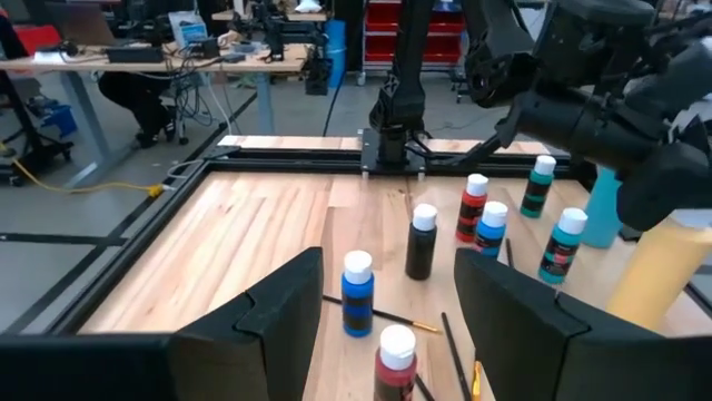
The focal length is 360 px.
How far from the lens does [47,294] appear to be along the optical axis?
153.9cm

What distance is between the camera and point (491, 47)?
0.37m

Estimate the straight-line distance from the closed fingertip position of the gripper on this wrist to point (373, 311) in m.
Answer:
0.33

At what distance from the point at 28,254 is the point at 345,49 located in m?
3.28

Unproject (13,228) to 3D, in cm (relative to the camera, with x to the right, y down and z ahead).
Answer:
(-187.1, 13.6, 193.4)

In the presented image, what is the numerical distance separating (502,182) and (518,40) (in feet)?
1.15

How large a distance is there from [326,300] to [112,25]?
95.55 inches

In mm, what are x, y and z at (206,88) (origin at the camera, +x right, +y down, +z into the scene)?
(-1481, -1117, 3477)

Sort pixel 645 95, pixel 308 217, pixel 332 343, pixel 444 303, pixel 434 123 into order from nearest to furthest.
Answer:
pixel 645 95 → pixel 332 343 → pixel 444 303 → pixel 308 217 → pixel 434 123

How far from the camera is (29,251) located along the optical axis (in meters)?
1.78

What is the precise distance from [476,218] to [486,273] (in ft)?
1.46

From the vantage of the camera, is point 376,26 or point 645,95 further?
point 376,26

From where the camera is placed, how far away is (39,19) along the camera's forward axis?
6.705ft

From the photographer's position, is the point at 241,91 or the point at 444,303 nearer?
the point at 444,303

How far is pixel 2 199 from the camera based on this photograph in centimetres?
216.5

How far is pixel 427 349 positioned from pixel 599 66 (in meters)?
0.31

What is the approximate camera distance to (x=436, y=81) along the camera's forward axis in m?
4.43

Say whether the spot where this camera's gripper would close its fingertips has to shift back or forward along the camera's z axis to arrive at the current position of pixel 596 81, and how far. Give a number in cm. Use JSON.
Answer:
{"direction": "forward", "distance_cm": 19.4}

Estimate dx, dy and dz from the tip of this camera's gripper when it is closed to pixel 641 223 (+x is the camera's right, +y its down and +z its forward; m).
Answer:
(0.205, -0.004, 0.162)

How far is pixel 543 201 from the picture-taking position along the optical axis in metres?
0.57

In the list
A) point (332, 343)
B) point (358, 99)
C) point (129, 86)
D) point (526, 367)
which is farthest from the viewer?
point (358, 99)

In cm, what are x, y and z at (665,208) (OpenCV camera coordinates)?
(22.3, 0.4, 25.9)

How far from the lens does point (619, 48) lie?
28.6 centimetres

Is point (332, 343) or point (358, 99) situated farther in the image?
point (358, 99)

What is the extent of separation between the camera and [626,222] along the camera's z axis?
277mm

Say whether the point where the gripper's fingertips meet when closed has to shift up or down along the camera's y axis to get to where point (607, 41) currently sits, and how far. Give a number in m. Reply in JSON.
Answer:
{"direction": "up", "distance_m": 0.147}

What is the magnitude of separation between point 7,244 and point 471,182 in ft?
7.80
